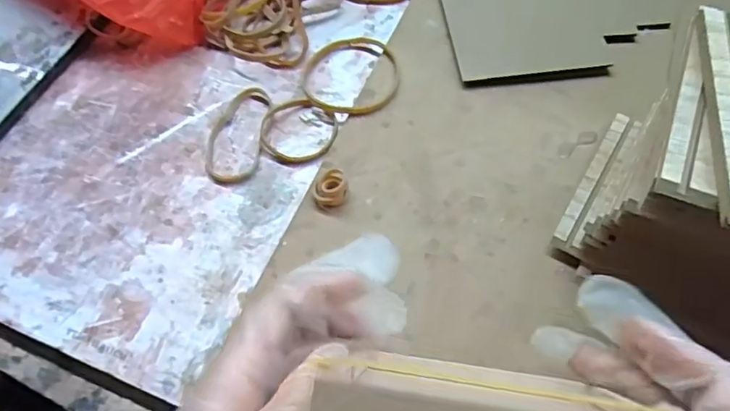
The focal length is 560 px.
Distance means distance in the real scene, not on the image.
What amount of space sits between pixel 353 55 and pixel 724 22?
0.230 m

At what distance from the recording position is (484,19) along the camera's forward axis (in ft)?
1.339

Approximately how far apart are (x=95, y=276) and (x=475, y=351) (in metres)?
0.221

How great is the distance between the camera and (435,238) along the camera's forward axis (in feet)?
1.080

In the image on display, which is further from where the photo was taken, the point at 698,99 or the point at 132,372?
the point at 132,372

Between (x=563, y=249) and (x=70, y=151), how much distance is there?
318 mm

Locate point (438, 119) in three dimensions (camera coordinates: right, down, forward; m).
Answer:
(0.049, -0.058, 0.370)

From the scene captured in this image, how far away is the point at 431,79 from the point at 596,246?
158 mm

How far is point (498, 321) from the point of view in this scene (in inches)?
12.09

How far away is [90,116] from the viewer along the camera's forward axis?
1.258 ft

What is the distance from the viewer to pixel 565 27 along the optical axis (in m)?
0.403

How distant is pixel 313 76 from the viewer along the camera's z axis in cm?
39.2

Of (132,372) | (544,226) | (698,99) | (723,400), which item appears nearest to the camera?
(723,400)

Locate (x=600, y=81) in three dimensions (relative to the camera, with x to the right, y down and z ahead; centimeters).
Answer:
(16.2, -8.6, 38.3)

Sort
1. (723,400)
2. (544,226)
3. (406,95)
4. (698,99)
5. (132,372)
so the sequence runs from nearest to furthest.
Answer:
(723,400), (698,99), (132,372), (544,226), (406,95)

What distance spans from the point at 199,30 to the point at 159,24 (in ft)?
0.090

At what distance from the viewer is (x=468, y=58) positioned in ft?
1.275

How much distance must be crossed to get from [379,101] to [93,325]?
22.2 centimetres

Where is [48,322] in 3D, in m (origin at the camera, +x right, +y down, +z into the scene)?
(-0.179, 0.066, 0.314)

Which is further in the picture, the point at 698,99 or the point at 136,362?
the point at 136,362

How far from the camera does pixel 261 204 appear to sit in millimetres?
346

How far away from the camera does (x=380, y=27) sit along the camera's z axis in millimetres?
412

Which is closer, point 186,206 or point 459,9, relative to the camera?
point 186,206
